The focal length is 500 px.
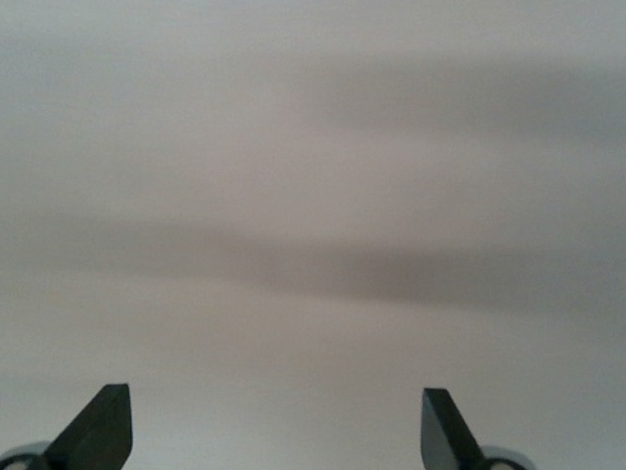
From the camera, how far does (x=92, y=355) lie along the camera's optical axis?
31.9cm

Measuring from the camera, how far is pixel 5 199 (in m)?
0.278

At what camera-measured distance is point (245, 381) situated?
0.316 meters

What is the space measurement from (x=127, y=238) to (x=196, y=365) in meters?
0.093

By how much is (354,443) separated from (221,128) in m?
0.220

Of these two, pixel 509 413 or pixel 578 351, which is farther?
pixel 509 413

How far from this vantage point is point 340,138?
24.7 cm

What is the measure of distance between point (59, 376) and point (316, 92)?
9.91 inches

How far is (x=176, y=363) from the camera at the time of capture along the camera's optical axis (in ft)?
1.034

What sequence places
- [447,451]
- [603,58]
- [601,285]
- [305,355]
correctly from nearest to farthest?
[447,451], [603,58], [601,285], [305,355]

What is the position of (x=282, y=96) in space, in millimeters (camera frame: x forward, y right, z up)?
(241, -15, 68)

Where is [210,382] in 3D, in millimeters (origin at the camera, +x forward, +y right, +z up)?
(319, -66, -94)

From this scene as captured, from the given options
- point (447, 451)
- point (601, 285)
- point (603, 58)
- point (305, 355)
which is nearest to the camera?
point (447, 451)

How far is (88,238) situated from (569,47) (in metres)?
0.268

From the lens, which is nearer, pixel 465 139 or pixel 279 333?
pixel 465 139

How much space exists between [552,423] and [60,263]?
314 mm

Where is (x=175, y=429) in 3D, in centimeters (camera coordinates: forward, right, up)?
(33.9, -9.3, -13.2)

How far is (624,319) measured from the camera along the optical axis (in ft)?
0.899

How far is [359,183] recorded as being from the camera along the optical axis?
255 millimetres

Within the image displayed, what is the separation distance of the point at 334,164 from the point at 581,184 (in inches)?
4.90

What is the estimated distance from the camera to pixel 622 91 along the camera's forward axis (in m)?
0.225

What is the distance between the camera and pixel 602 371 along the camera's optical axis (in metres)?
0.289

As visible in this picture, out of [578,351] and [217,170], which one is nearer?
[217,170]
